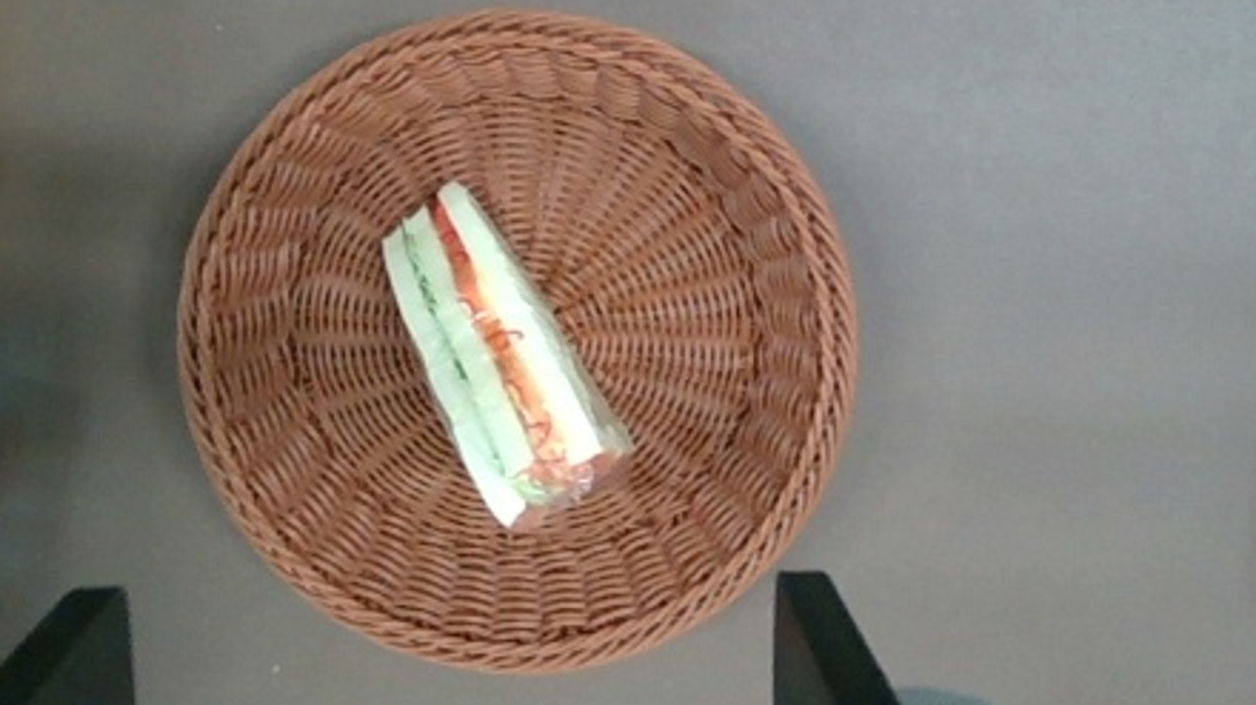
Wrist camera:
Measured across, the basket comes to 29.5 cm.
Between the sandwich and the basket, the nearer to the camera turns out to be the sandwich.
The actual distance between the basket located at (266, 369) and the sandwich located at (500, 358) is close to 14.0 cm.
